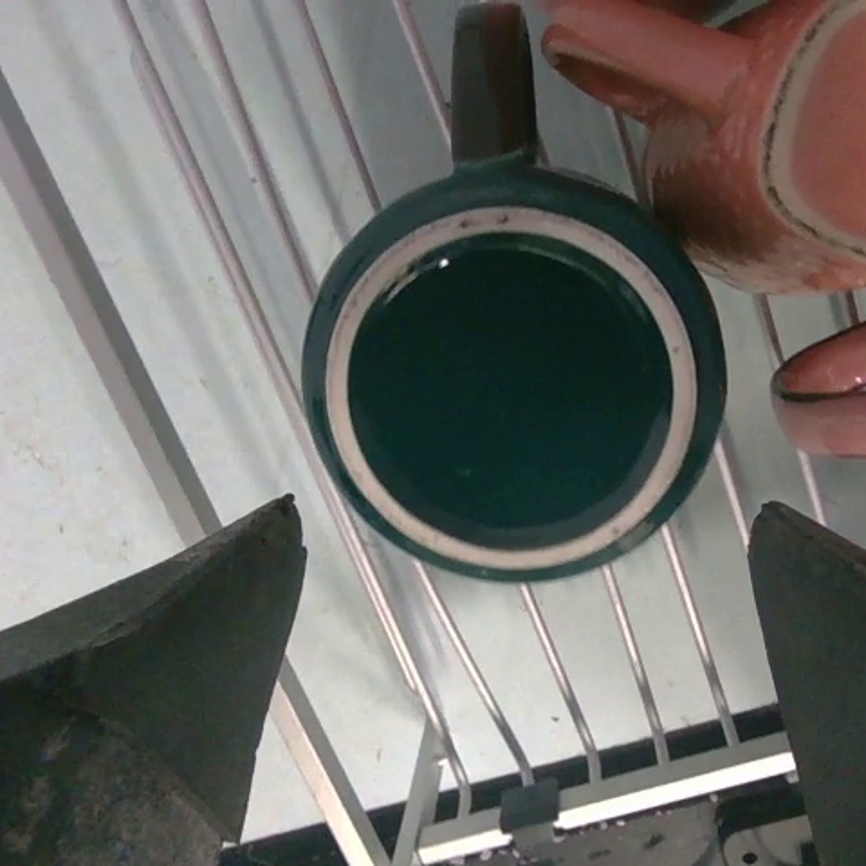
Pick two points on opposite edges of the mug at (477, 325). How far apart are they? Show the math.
Actual span: about 7.5 cm
Edge pixels: (315, 436), (644, 212)
Span in pixels = sqrt((644 - 315)^2 + (436 - 212)^2) = 398 px
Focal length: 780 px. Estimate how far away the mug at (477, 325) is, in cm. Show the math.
Depth = focal length * actual span / span in pixels = 780 * 7.5 / 398 = 14.7 cm
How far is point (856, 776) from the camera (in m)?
0.102
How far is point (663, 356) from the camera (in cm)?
14.1
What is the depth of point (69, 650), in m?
0.080
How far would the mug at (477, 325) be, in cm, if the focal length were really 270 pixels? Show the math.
Depth = focal length * actual span / span in pixels = 270 * 7.5 / 398 = 5.1 cm
